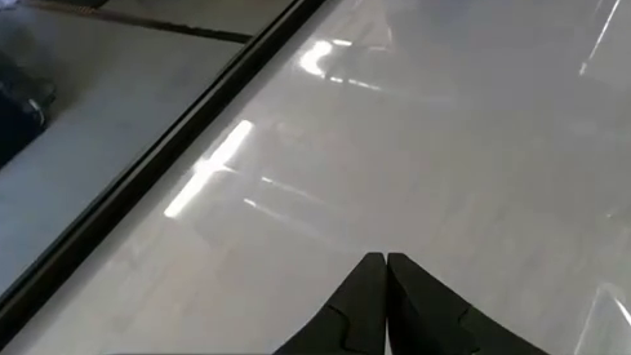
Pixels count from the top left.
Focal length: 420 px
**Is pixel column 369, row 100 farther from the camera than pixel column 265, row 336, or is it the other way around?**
Pixel column 369, row 100.

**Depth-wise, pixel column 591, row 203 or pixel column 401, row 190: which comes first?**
Pixel column 591, row 203.

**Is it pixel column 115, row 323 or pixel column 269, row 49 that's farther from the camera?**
Pixel column 269, row 49.

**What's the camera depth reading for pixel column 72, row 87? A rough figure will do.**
275 centimetres.

